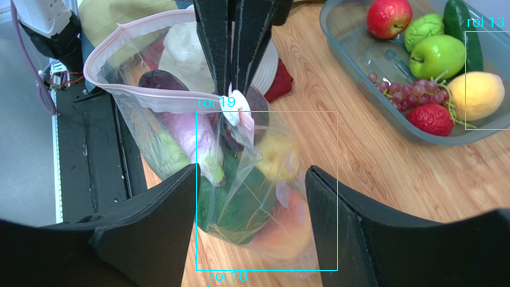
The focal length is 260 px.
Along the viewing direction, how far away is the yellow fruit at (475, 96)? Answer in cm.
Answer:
The depth is 40.3cm.
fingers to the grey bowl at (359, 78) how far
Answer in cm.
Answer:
The grey bowl at (359, 78) is 38.9cm away.
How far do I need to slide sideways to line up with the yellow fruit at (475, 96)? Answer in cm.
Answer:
It's 35.5cm right.
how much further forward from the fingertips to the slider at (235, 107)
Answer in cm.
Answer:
Looks like 1.4cm.
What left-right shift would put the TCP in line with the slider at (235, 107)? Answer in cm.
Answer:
Estimate: 0.8cm left.
